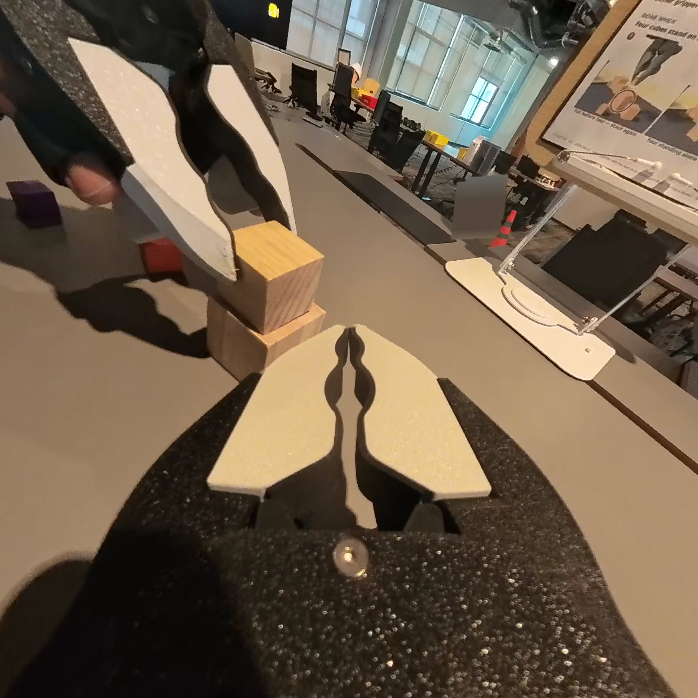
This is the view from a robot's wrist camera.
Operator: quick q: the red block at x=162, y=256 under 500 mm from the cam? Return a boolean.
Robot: True
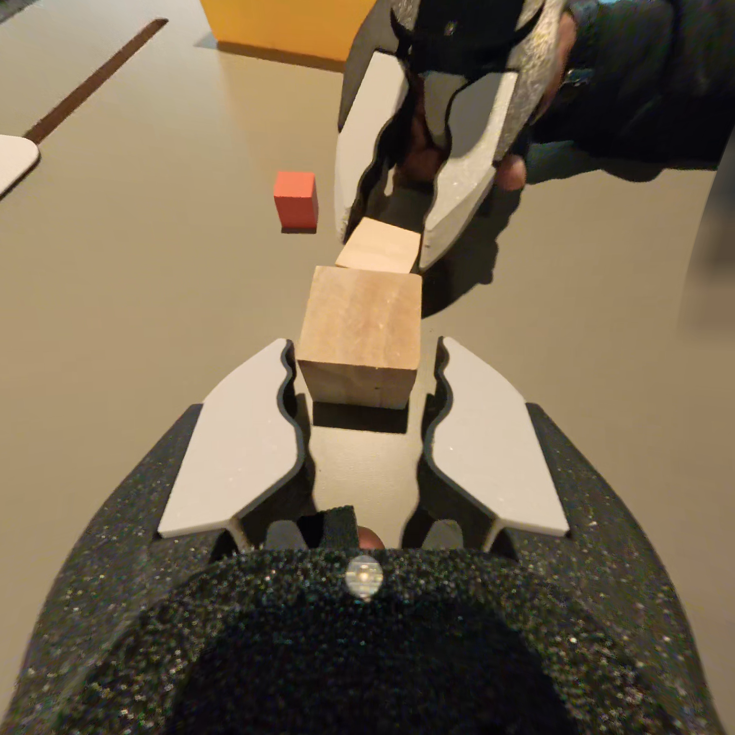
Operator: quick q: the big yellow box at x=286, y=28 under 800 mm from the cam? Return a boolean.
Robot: True
